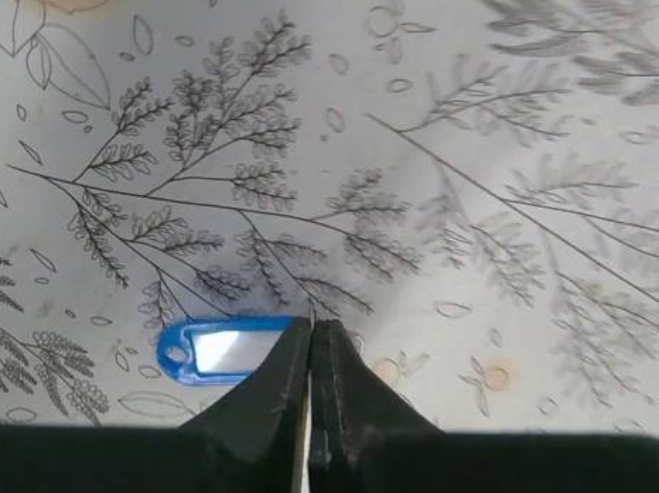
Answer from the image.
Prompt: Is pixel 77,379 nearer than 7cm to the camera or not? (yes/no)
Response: no

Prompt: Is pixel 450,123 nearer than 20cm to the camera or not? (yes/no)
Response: yes

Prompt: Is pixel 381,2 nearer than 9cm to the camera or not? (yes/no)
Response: no

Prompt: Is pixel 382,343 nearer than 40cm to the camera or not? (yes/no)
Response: yes

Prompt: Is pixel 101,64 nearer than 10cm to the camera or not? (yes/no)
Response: no

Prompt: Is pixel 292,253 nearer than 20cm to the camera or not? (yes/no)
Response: yes

